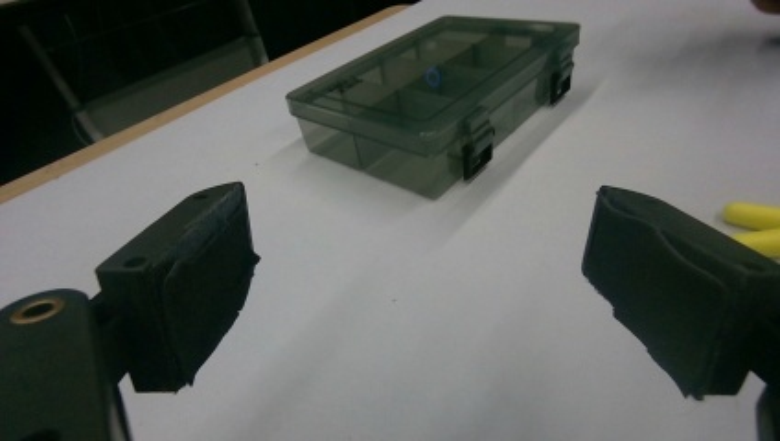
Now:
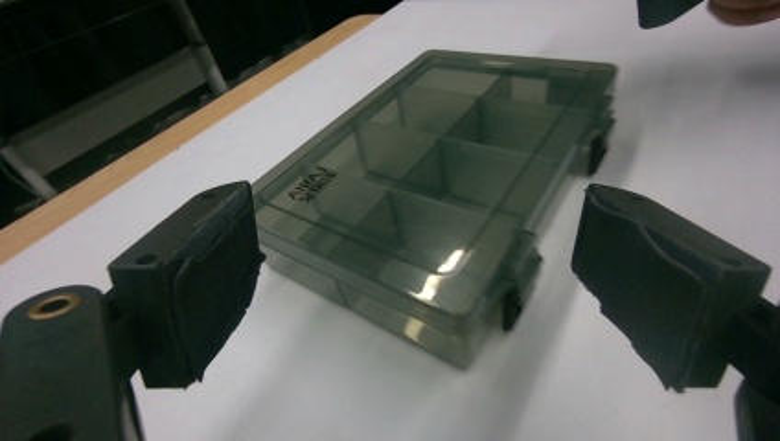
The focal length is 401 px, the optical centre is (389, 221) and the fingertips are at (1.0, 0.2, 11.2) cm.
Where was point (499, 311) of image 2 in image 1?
[461, 163]
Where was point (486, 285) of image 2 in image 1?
[447, 127]
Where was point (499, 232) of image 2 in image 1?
[461, 106]
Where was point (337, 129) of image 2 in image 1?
[367, 59]
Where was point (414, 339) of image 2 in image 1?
[404, 182]
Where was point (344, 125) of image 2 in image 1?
[373, 57]
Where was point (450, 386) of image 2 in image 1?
[423, 208]
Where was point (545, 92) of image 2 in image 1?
[529, 45]
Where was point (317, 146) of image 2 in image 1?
[351, 68]
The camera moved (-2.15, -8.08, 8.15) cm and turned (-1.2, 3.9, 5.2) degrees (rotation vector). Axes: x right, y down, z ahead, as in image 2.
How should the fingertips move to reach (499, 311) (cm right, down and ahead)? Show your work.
In image 1: (461, 163)
Lens distortion: small
Corrected for the turn = (461, 163) rotated by (1.2, -3.9, -5.2) degrees = (427, 150)
Disparity in y = 150 - 311 = -161 px
Pixels from centre = 150 - 221 = -71 px
Depth = (focal length * move down - pixels from centre * move ahead) / disparity = (401 * (-8.08) - (-71) * 8.15) / (-161) = (-3240.08 - (-578.65)) / (-161) = -2661.43 / (-161) = 16.5 cm
Right of the camera = (x - centre x) * depth / focal length = (499 - 389) * 16.5 / 401 = 4.5 cm
Down from the camera = (y - centre y) * depth / focal length = (311 - 221) * 16.5 / 401 = 3.7 cm
Offset = (right, down, depth) - fingertips = (4.5, 3.7, 16.5) - (1.0, 0.2, 11.2) = (3.5, 3.5, 5.3) cm
Would closing now pinch that exact spot? no
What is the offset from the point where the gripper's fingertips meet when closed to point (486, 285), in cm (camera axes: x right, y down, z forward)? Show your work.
In image 1: (447, 127)
Lens distortion: small
Corrected for the turn = (447, 127) rotated by (1.2, -3.9, -5.2) degrees = (411, 115)
Disparity in y = 115 - 285 = -170 px
Pixels from centre = 115 - 221 = -106 px
Depth = (focal length * move down - pixels from centre * move ahead) / disparity = (401 * (-8.08) - (-106) * 8.15) / (-170) = (-3240.08 - (-863.9)) / (-170) = -2376.18 / (-170) = 14.0 cm
Right of the camera = (x - centre x) * depth / focal length = (486 - 389) * 14.0 / 401 = 3.4 cm
Down from the camera = (y - centre y) * depth / focal length = (285 - 221) * 14.0 / 401 = 2.2 cm
Offset = (right, down, depth) - fingertips = (3.4, 2.2, 14.0) - (1.0, 0.2, 11.2) = (2.4, 2.0, 2.8) cm
Would closing now pinch that exact spot? no
